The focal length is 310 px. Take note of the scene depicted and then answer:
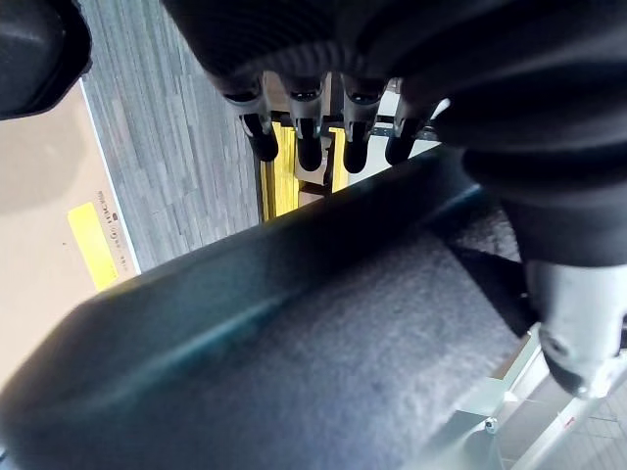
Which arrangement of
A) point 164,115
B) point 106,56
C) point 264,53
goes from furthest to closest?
point 164,115, point 106,56, point 264,53

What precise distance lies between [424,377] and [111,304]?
10.2 cm

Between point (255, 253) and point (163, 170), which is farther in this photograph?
point (163, 170)

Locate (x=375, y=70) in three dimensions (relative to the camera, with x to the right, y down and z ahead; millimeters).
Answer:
(13, -42, 71)

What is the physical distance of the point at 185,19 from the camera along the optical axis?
0.070m

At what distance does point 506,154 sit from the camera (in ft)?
0.244

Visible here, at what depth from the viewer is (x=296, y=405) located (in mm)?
79

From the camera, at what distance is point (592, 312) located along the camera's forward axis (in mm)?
83

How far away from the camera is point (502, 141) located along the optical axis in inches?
2.77

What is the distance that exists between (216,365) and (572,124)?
9.7 centimetres

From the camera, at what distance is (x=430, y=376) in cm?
8.9

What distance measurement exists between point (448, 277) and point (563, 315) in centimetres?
3.3

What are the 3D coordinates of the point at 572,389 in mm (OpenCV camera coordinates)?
(90, 49, 107)

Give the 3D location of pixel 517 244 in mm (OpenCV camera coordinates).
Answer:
(60, -2, 93)

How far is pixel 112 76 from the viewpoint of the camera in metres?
0.807

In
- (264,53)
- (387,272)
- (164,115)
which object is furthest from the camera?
(164,115)

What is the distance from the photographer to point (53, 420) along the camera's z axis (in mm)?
73

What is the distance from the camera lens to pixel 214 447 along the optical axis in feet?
0.241

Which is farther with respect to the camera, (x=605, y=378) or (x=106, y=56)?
(x=106, y=56)

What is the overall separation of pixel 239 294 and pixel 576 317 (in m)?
0.098

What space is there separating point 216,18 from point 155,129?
1101 mm

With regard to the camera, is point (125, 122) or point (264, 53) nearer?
point (264, 53)

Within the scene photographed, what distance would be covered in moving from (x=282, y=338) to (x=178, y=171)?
1210mm
